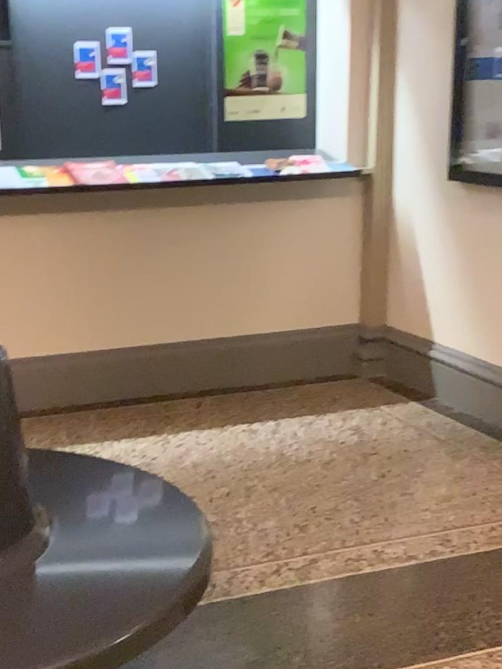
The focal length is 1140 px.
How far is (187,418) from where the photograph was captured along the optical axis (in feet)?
16.2

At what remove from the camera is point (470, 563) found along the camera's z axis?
345 centimetres

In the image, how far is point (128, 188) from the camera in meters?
4.97

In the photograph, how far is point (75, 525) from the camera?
2627 mm

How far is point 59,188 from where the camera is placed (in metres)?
4.88

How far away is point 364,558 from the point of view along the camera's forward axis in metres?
3.48
